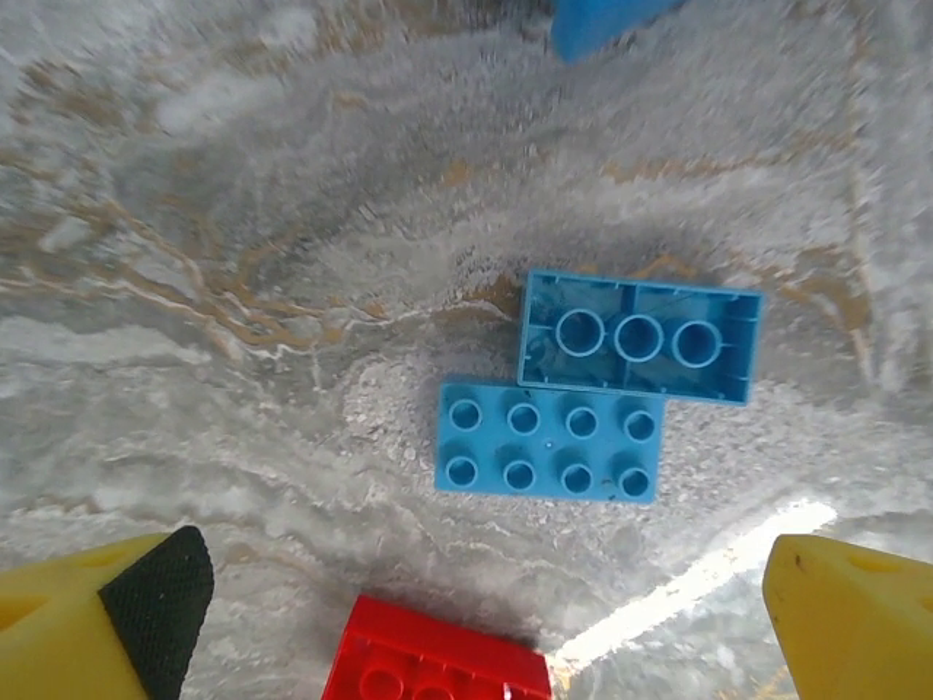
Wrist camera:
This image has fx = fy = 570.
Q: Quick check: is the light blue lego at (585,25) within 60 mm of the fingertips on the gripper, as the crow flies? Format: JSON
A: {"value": false}
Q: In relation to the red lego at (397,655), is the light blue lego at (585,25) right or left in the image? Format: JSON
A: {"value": "right"}
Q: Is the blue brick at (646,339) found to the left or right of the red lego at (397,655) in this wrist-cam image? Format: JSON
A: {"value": "right"}
